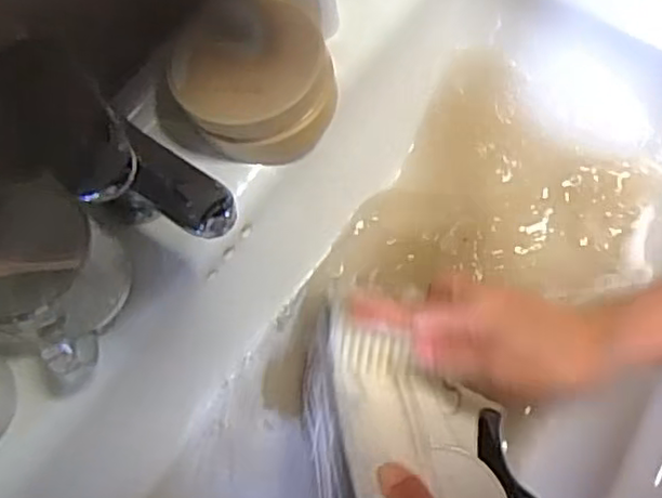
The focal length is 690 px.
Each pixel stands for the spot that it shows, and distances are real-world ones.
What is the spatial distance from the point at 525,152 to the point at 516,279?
0.12 metres

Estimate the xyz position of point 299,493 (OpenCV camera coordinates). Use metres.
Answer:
(-0.016, 0.175, 0.534)

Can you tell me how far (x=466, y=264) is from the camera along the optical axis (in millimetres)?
565

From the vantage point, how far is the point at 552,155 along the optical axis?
589 mm

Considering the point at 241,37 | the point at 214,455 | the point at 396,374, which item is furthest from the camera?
the point at 214,455

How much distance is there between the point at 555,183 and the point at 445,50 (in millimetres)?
156

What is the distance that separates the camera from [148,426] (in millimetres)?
542

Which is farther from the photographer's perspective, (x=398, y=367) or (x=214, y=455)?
(x=214, y=455)

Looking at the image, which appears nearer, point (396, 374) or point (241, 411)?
point (396, 374)

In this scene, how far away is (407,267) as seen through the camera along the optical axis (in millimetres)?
581

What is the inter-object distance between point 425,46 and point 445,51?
0.062 ft

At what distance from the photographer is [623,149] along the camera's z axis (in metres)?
0.57

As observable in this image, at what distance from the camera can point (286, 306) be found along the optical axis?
581 mm

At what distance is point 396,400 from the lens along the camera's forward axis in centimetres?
42.1

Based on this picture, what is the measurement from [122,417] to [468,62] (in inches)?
15.54

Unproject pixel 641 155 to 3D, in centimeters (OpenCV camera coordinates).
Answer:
(27.5, -8.2, 56.0)

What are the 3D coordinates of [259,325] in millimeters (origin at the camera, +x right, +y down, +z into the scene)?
(-50, 58, 582)

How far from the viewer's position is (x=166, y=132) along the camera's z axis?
0.54 meters

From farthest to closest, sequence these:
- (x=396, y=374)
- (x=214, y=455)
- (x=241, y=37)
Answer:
1. (x=214, y=455)
2. (x=241, y=37)
3. (x=396, y=374)

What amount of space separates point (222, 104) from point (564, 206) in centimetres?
29.4

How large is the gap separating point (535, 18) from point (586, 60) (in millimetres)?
58

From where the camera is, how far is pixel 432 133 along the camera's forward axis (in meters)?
0.61

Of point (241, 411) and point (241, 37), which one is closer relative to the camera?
point (241, 37)
